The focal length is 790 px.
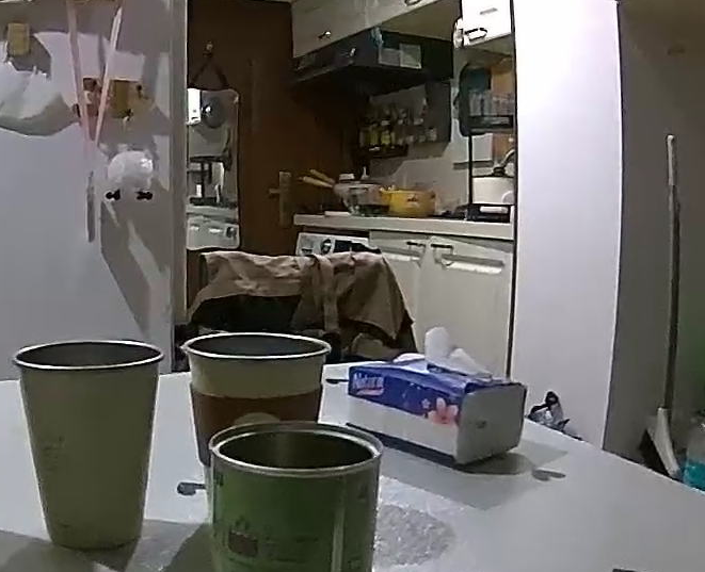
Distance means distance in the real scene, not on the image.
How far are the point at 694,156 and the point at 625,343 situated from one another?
0.530 metres

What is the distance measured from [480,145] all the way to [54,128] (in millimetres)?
2092

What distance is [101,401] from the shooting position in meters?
0.379

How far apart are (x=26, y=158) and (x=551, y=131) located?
134.8cm

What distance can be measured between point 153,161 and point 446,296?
1.346 metres

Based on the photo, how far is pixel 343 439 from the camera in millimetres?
356

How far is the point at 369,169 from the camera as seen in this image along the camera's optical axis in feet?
12.690

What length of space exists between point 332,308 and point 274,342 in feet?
3.504

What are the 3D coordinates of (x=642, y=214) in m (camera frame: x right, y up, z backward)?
(0.714, 0.187, -1.856)

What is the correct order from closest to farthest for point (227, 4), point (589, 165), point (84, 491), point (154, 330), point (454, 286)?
1. point (84, 491)
2. point (154, 330)
3. point (589, 165)
4. point (454, 286)
5. point (227, 4)

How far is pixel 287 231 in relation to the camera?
12.281 ft

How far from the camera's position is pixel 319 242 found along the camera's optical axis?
11.160 feet

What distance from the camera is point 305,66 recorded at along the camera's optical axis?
3558mm

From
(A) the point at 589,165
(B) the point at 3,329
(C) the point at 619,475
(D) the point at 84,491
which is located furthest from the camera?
(A) the point at 589,165

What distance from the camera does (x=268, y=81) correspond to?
369.3 centimetres

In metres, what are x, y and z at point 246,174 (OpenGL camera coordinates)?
(-0.482, 0.526, -3.679)

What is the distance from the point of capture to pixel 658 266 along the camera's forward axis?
1.884 m

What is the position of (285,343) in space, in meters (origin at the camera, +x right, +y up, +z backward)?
(-0.040, -0.034, -0.474)

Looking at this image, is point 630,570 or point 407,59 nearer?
point 630,570

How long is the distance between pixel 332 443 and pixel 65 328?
44.09 inches

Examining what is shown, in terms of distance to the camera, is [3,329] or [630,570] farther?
[3,329]

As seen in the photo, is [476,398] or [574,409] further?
[574,409]

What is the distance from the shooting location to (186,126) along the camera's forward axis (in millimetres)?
1453
